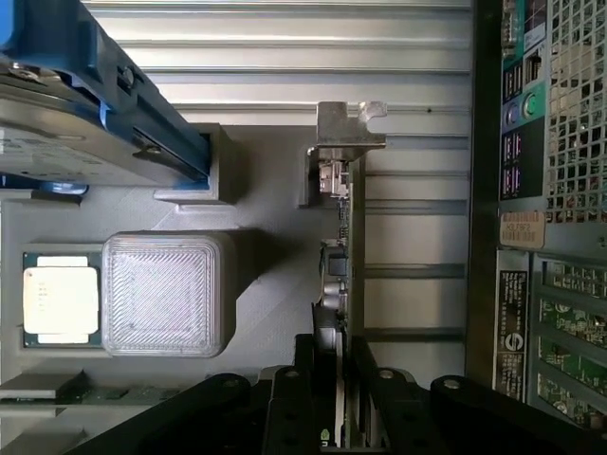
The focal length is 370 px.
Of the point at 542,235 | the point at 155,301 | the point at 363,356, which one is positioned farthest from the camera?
the point at 542,235

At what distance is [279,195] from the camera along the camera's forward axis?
0.730ft

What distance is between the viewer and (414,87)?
228mm

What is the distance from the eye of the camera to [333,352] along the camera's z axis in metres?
0.136

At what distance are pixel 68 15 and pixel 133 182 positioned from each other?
0.139 metres

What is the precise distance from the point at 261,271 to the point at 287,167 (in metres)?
0.064

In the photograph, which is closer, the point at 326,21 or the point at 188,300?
the point at 188,300

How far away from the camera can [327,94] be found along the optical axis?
229 millimetres

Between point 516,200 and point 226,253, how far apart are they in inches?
6.64

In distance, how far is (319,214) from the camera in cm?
22.3

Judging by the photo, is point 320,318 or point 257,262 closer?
point 320,318

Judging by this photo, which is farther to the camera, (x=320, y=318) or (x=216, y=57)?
(x=216, y=57)

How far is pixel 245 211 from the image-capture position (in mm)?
223

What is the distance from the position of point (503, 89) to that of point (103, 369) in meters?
0.282

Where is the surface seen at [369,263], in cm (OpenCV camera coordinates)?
(4.1, 2.0, 23.0)

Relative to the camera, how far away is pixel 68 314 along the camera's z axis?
0.206 metres

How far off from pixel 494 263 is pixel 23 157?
0.232 m

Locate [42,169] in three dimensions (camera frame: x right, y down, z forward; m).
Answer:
(-0.118, -0.028, 0.168)

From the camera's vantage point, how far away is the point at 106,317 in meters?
0.082

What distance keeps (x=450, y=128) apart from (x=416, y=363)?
0.479 ft

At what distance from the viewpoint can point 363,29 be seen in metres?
0.228

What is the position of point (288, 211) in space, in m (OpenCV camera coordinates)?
(-0.008, -0.012, 0.223)

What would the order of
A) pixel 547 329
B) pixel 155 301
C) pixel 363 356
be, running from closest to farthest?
pixel 155 301 < pixel 363 356 < pixel 547 329
